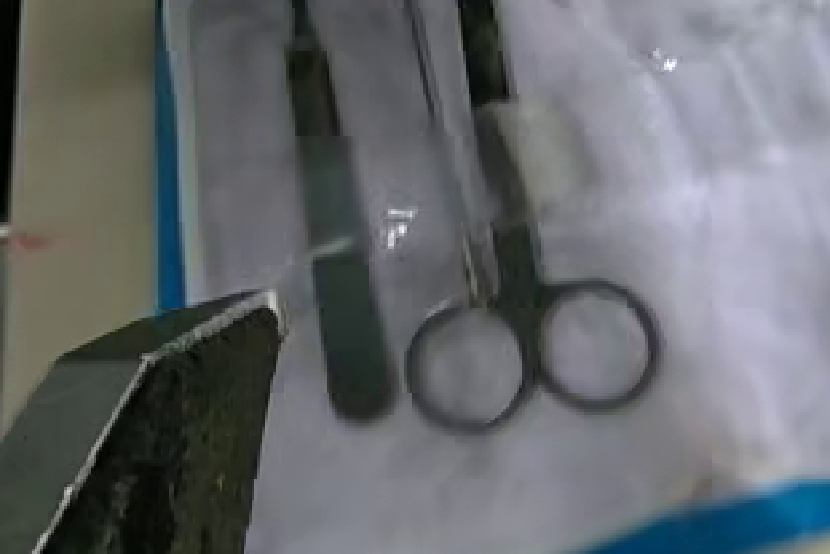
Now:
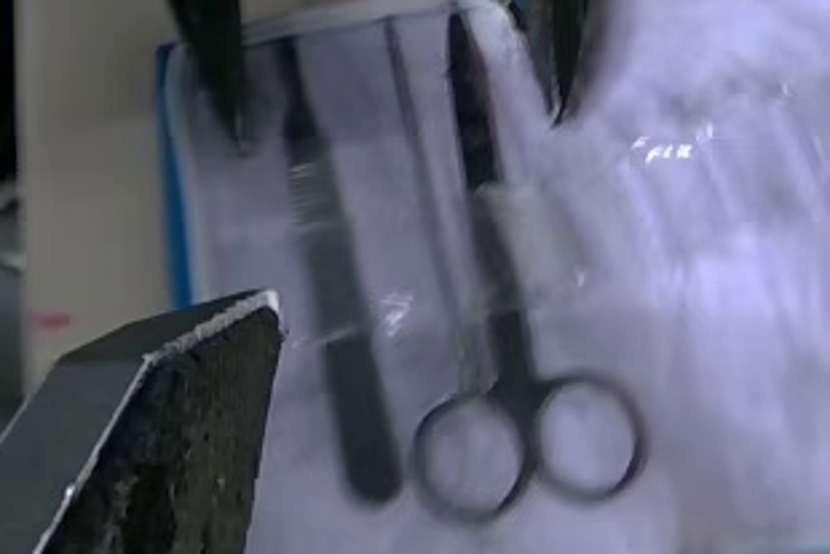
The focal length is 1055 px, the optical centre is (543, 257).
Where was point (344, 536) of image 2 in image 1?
[332, 452]
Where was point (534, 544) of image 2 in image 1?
[537, 456]
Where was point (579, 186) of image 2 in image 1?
[595, 102]
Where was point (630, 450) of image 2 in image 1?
[643, 361]
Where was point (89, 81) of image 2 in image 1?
[92, 11]
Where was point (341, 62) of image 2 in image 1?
out of view
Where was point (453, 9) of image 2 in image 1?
out of view
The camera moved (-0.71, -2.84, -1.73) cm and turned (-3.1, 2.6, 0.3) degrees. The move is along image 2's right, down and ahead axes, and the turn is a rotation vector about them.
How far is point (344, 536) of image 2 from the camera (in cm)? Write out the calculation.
Same point in image 1: (332, 452)
Lens distortion: small
With the camera's turn undone = (332, 452) rotated by (3.1, -2.6, -0.3) degrees = (285, 396)
Shift in y = 396 - 536 = -140 px
Pixels from centre = 396 - 257 = 139 px
Depth = (focal length * move down - pixels from centre * move ahead) / shift = (1055 * (-2.84) - 139 * (-1.73)) / (-140) = (-2996.2 - (-240.47)) / (-140) = -2755.73 / (-140) = 19.7 cm
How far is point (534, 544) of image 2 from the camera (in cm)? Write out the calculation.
Same point in image 1: (537, 456)
Lens distortion: small
With the camera's turn undone = (537, 456) rotated by (3.1, -2.6, -0.3) degrees = (490, 398)
Shift in y = 398 - 544 = -146 px
Pixels from centre = 398 - 257 = 141 px
Depth = (focal length * move down - pixels from centre * move ahead) / shift = (1055 * (-2.84) - 141 * (-1.73)) / (-146) = (-2996.2 - (-243.93)) / (-146) = -2752.27 / (-146) = 18.9 cm
